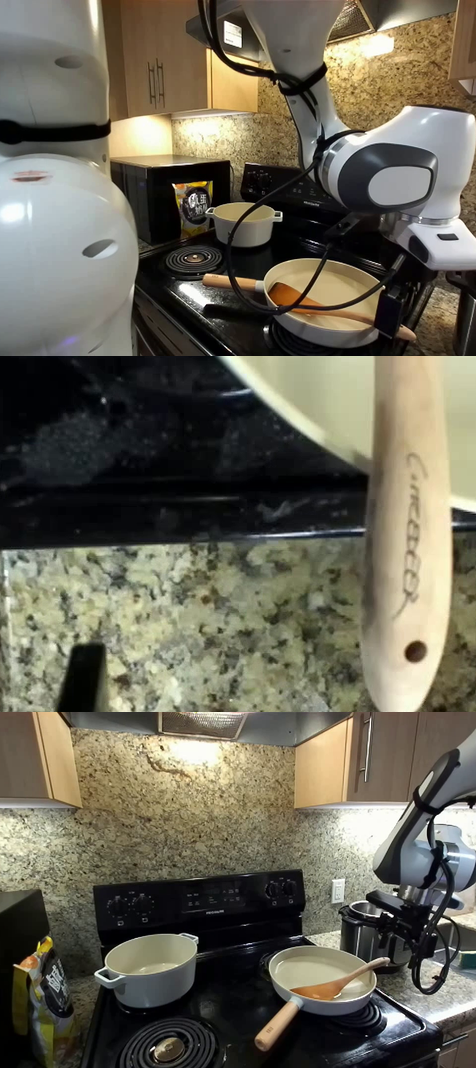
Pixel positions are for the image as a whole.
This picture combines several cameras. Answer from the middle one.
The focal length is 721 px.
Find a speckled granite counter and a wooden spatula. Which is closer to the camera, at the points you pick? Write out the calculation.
Speckled granite counter: at (226, 670), depth ≈ 34.2 cm
Wooden spatula: at (408, 493), depth ≈ 17.9 cm
Comparison: 17.9 < 34.2
Closer to the camera: wooden spatula
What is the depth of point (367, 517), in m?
0.187
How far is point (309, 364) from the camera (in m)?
0.224
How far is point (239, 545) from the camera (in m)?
0.326
